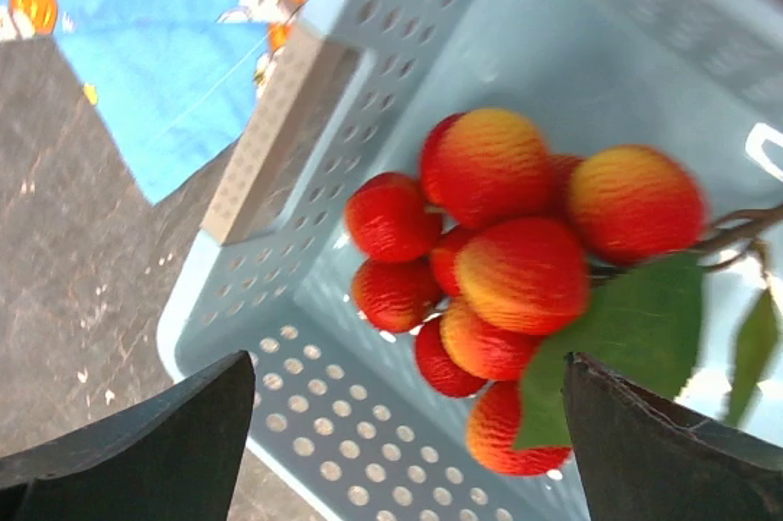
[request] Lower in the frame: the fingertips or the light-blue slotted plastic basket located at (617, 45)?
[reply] The fingertips.
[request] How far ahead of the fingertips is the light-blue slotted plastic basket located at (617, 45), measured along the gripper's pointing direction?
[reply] 4.7 in.
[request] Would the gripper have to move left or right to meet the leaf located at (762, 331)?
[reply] Right.
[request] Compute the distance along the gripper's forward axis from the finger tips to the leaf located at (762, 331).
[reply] 0.9 in.
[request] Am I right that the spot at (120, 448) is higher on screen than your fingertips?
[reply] No.
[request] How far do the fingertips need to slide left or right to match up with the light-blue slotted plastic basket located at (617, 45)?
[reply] Right by 3.0 in.
